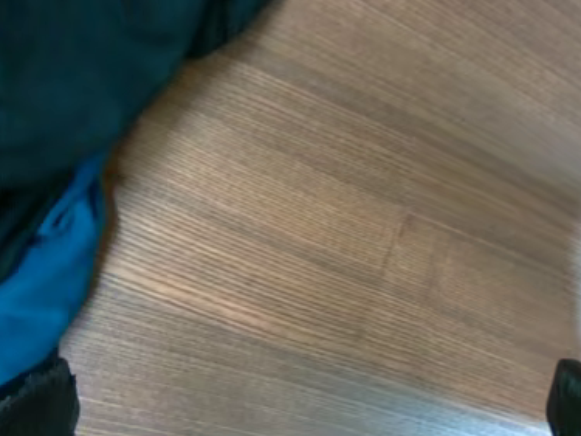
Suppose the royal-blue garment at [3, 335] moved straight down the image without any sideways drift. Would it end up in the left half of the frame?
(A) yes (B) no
A
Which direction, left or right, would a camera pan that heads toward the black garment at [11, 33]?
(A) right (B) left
B
